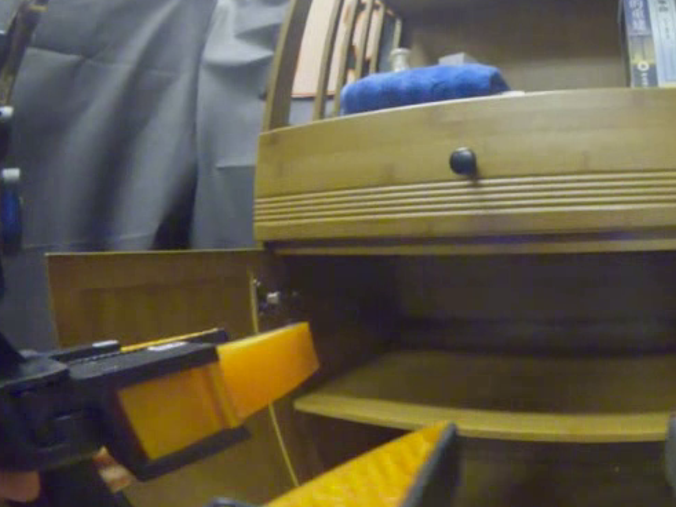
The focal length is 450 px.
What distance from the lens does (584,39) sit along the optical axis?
700mm

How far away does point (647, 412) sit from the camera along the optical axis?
13.80 inches

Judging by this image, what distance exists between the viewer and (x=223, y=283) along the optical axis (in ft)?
1.553

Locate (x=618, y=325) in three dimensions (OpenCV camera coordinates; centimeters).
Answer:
(41.4, 13.2, 56.3)

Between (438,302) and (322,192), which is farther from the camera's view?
(438,302)

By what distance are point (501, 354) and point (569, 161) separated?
1.303 ft

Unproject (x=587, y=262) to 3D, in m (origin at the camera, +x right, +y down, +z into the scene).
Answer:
(0.372, 0.017, 0.591)

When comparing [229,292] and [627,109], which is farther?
[229,292]

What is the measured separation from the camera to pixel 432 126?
1.367ft

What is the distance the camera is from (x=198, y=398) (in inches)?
8.60

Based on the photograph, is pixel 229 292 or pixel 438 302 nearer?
pixel 229 292

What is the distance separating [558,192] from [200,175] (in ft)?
2.563

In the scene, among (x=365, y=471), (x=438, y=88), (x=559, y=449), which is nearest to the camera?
(x=365, y=471)

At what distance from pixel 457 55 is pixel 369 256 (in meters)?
0.420

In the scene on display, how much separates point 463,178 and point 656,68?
31.6 centimetres

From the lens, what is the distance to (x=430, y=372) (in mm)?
601

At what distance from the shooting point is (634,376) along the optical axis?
0.447 meters

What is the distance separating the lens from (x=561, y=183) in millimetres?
340

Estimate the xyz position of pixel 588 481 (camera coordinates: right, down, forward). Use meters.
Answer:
(0.381, 0.468, 0.594)

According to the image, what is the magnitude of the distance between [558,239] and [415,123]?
0.196 meters

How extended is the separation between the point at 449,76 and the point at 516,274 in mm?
377

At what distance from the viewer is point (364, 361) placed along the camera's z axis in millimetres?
677

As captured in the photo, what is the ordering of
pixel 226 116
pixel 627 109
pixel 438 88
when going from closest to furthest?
1. pixel 627 109
2. pixel 438 88
3. pixel 226 116
